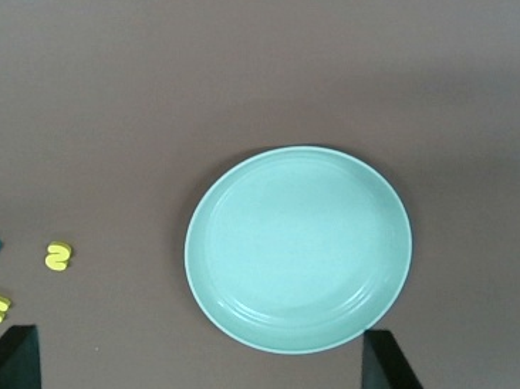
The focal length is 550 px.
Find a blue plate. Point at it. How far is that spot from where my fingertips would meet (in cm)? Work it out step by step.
Where the fingertips would meet: pixel (205, 341), depth ≈ 16.4 cm
Blue plate: pixel (300, 239), depth ≈ 49.6 cm
Forward = object depth - fingertip depth = 49.6 - 16.4 = 33.2 cm
Right of the fingertips ≈ 6.3 cm
Down from the fingertips ≈ 2.8 cm
Total distance = √(forward² + right² + down²) = √(33.2² + 6.3² + 2.8²) = 33.9 cm
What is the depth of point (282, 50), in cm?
45.6
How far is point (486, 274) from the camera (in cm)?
51.6
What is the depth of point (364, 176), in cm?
47.1
